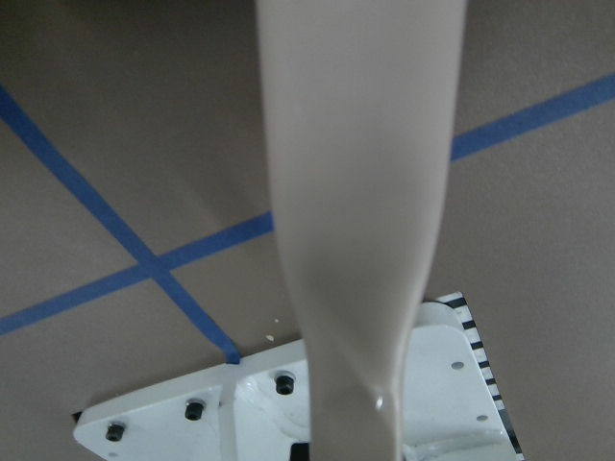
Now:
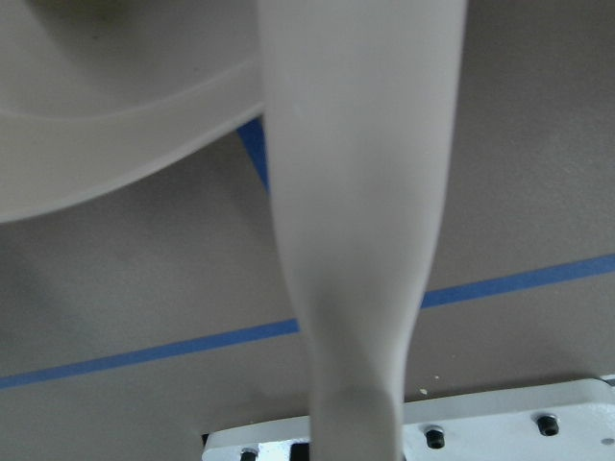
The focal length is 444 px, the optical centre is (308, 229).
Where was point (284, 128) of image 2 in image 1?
moved
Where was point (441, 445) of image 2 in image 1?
[290, 390]
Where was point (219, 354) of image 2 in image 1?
[53, 325]
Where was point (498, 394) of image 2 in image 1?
hidden
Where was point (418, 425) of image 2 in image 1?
[268, 372]
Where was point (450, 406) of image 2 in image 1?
[297, 349]
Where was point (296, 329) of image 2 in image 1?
[117, 288]
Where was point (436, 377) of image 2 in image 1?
[276, 321]
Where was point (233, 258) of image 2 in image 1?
[18, 217]
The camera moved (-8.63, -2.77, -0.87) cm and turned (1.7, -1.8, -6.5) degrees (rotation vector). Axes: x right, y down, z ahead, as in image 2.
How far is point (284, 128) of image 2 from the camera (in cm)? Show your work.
In image 1: it moved, so can't triangulate
Estimated depth ≈ 14.8 cm
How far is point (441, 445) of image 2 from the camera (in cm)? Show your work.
In image 1: (290, 390)
Lens distortion: small
Without the rotation = (290, 390) rotated by (-1.7, 1.8, 6.5) degrees = (285, 402)
Disparity in x = 285 - 441 = -156 px
Pixels from centre = 285 - 308 = -23 px
Depth = (focal length · move right - pixels from centre · move ahead) / disparity = (444 · (-8.63) - (-23) · (-0.87)) / (-156) = (-3831.72 - 20.01) / (-156) = -3851.73 / (-156) = 24.7 cm
